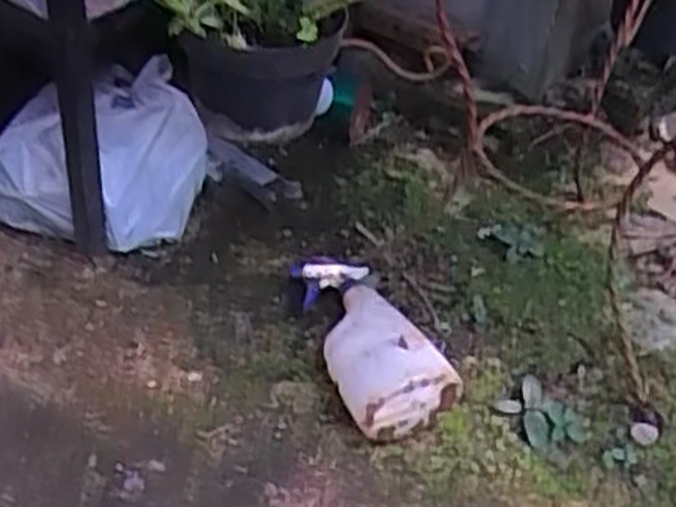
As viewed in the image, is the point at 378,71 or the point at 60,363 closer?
the point at 60,363

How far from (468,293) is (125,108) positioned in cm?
48.9

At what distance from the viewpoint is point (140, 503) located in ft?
3.065

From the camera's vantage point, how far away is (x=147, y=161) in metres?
1.177

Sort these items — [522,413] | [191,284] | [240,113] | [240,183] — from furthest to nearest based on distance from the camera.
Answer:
[240,183], [191,284], [522,413], [240,113]

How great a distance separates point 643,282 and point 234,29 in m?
0.681

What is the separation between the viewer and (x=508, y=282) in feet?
4.042

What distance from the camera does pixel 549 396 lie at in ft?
3.524

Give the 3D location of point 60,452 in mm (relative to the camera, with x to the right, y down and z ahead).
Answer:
(-288, 207, 979)

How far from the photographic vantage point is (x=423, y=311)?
1.167 meters

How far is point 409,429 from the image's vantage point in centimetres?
101.6

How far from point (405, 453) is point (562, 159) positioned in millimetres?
627

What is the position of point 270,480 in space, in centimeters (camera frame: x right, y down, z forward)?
(-6.9, 23.2, 97.0)

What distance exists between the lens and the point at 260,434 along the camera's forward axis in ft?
3.351

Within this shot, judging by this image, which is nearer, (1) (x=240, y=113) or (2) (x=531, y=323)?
(1) (x=240, y=113)

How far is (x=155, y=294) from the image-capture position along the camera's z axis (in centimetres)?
114.5

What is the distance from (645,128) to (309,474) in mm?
867

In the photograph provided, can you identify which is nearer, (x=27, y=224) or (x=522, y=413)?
(x=522, y=413)

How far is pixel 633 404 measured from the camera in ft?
3.595

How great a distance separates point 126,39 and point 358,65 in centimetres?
33.8

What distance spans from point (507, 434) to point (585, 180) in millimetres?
574

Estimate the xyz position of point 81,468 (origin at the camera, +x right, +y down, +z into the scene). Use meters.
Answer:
(-0.262, 0.220, 0.965)

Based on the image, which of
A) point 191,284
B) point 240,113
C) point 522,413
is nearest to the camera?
point 240,113
